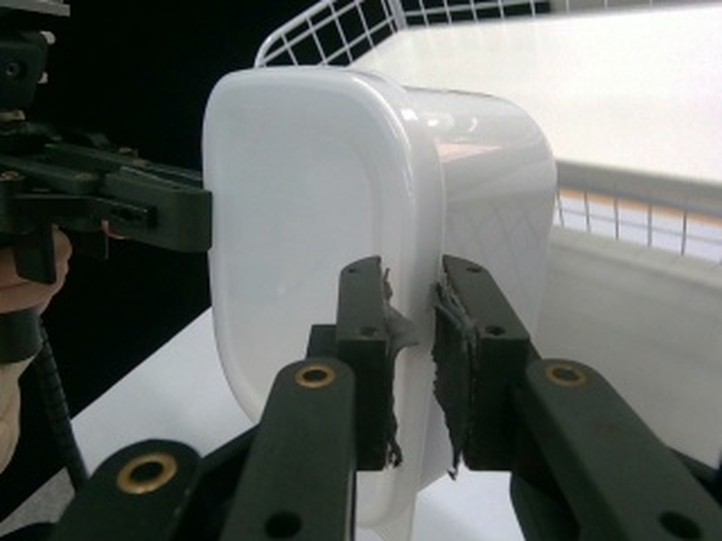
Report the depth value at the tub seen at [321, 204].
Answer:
15.7 cm
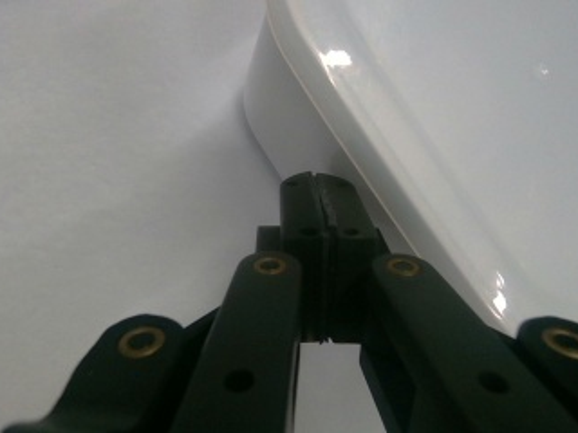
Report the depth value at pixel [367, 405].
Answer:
13.3 cm
